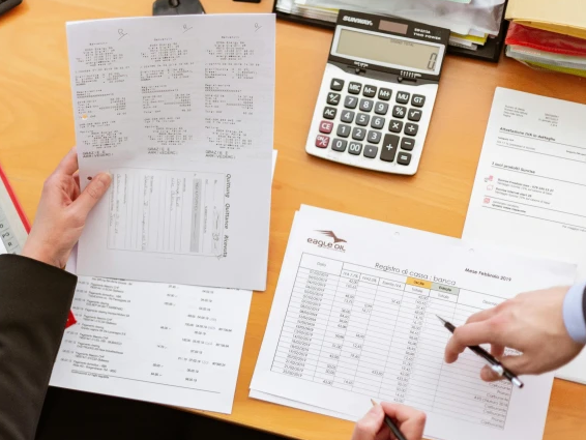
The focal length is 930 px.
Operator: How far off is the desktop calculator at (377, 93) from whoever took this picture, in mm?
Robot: 1008 millimetres
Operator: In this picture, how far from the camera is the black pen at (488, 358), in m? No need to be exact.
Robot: 0.92 metres
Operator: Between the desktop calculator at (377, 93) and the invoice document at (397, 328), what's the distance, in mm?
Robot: 254 millimetres
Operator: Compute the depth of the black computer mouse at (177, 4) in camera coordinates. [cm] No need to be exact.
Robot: 106 centimetres
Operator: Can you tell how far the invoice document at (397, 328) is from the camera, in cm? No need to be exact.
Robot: 97 centimetres
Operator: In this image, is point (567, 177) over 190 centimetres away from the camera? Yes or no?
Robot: No
